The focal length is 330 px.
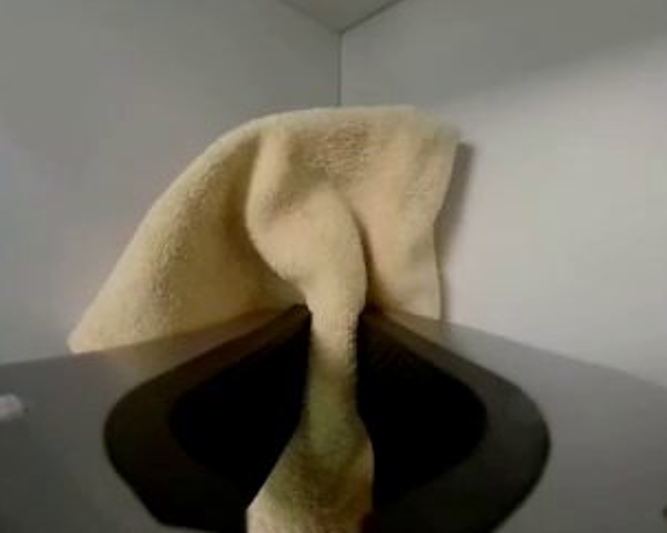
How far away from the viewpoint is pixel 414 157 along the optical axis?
11.1cm

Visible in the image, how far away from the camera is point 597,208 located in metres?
0.078

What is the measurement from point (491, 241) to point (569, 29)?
74 mm

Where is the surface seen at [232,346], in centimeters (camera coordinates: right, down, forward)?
(-2.5, 2.1, 8.7)

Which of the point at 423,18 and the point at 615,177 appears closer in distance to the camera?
the point at 615,177

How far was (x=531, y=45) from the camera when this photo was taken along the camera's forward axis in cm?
8.2

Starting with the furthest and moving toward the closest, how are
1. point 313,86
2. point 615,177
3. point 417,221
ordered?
point 313,86
point 417,221
point 615,177

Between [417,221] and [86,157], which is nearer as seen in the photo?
[86,157]

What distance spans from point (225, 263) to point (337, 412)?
63 mm

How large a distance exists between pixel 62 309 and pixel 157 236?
3.4 centimetres

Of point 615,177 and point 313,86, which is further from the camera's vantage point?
point 313,86

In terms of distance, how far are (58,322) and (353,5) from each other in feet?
0.555

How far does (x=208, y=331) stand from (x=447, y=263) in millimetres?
80

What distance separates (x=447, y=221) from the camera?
0.373 ft

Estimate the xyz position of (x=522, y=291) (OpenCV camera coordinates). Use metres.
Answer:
(0.057, 0.010, 0.097)

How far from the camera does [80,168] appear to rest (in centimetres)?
7.9

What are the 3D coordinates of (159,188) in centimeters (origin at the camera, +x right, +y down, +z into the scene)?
(-5.5, -2.2, 9.7)

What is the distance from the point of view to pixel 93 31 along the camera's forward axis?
0.236 ft

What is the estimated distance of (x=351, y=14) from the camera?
13.0 centimetres

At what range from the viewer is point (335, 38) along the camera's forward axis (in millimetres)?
145

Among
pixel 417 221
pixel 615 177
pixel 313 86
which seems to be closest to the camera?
pixel 615 177

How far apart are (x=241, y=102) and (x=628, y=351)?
0.149 meters

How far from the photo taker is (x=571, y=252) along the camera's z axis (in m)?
0.085
